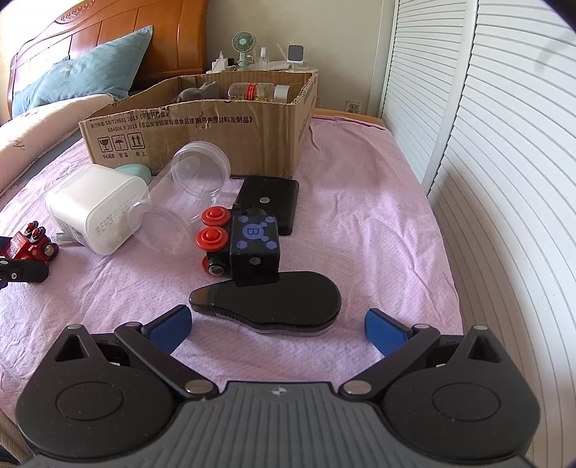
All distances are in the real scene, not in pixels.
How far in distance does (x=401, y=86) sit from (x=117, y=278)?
3.648 ft

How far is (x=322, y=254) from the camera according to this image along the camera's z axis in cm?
18.9

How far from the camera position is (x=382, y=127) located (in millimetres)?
388

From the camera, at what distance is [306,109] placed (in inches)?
10.91

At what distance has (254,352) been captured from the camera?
137mm

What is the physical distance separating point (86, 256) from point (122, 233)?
52 mm

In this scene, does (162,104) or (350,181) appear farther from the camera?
(162,104)

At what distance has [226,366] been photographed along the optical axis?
13.1 cm

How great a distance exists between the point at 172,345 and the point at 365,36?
139.6 cm

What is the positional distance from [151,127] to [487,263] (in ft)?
1.638

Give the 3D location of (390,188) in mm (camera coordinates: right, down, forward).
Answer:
(111, -58, 246)

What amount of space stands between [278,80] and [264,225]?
33.8cm

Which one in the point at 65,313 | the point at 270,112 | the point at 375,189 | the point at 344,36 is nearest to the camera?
the point at 65,313

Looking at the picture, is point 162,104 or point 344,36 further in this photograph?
point 344,36

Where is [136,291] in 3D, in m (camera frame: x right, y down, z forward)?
(-0.096, 0.030, 0.162)

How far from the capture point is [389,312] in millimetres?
152

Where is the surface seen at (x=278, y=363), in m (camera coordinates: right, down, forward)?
(0.000, 0.061, 0.133)

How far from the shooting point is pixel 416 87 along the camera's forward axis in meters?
0.696

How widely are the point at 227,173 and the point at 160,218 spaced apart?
8.0cm

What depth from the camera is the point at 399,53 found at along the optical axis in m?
0.816

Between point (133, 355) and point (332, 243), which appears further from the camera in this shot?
point (332, 243)

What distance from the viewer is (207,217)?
17.0cm

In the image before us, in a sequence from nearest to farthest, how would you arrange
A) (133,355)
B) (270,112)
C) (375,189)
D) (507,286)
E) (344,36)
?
1. (133,355)
2. (270,112)
3. (375,189)
4. (507,286)
5. (344,36)
